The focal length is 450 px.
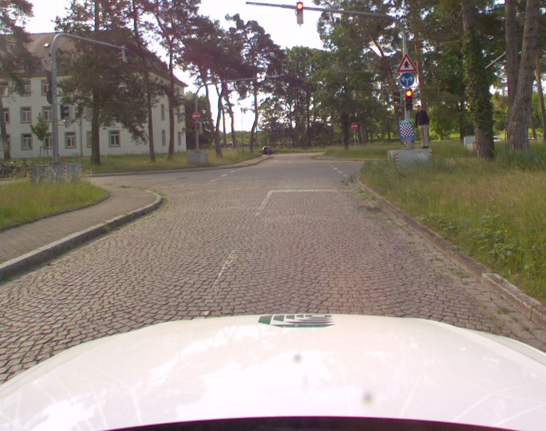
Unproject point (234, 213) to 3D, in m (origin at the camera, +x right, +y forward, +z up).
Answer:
(-0.81, 10.08, 0.08)

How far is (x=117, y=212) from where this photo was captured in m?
11.1

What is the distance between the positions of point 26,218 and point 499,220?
29.1 ft

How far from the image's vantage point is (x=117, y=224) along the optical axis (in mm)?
9992

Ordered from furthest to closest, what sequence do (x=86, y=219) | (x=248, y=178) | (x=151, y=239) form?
1. (x=248, y=178)
2. (x=86, y=219)
3. (x=151, y=239)

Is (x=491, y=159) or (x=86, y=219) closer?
(x=86, y=219)

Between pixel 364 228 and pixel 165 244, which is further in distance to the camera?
pixel 364 228

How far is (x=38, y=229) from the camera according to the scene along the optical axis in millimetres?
8844

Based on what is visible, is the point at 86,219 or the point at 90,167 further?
the point at 90,167

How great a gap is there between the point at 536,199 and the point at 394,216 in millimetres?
3775

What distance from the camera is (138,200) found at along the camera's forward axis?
1361 cm

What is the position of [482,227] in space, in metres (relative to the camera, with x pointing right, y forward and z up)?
(2.98, 6.38, -0.15)

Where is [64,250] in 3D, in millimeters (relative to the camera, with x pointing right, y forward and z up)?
(-3446, 7812, -531)

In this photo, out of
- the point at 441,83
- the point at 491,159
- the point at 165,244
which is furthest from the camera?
the point at 441,83

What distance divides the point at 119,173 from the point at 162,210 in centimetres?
1970

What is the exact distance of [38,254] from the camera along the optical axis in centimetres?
714

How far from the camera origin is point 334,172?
23131 millimetres

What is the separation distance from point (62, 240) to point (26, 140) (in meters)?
60.3

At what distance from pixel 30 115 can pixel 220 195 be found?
5519cm

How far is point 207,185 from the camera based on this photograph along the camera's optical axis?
61.9 feet

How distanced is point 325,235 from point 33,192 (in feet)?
30.5

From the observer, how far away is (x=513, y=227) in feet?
18.6

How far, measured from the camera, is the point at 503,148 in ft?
46.8
